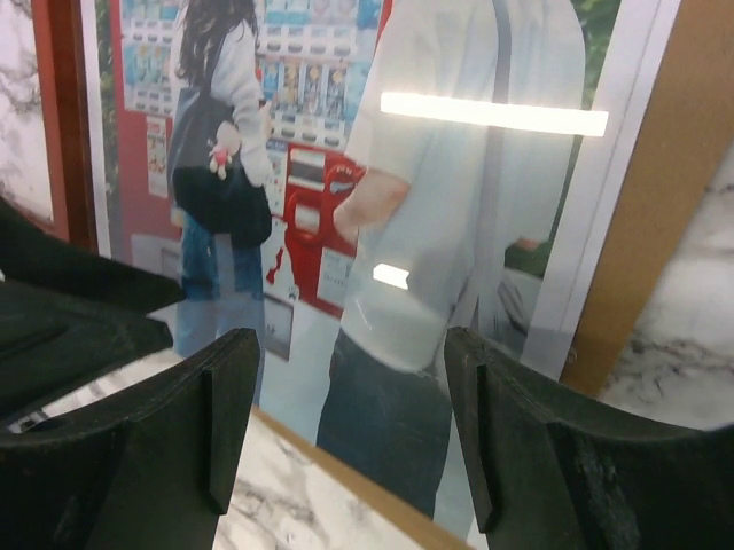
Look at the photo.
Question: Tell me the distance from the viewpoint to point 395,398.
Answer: approx. 19.1 cm

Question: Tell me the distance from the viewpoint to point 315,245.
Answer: approx. 19.7 cm

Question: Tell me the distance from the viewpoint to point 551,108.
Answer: approx. 13.3 cm

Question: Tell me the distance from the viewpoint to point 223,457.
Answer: approx. 11.1 cm

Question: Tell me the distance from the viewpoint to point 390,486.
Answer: approx. 20.4 cm

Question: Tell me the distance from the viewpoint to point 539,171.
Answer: approx. 13.9 cm

